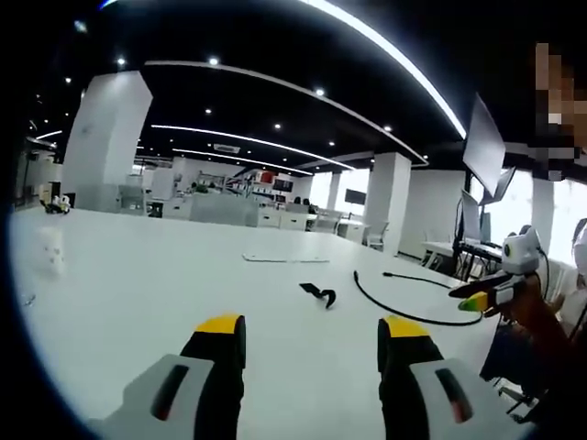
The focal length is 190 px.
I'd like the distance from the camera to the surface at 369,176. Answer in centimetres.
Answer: about 602.9 cm
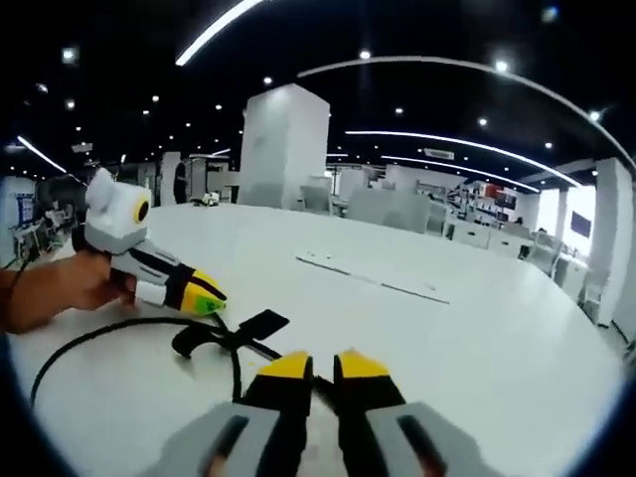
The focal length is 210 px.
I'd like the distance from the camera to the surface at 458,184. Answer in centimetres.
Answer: about 510.1 cm
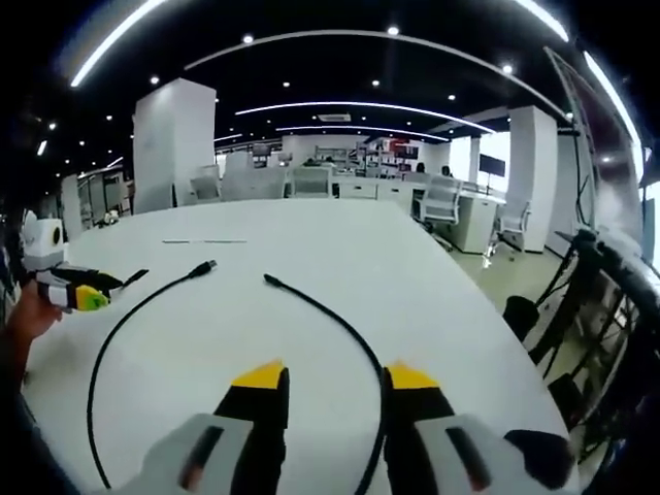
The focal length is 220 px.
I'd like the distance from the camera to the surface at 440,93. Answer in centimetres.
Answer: about 312.9 cm
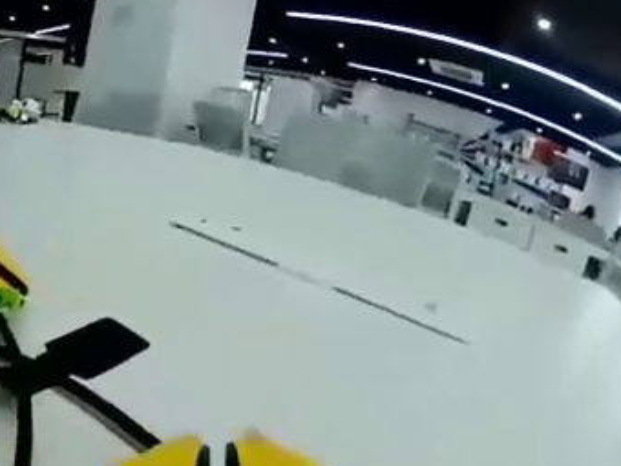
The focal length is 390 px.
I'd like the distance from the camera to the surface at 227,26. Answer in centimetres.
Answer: about 292.9 cm
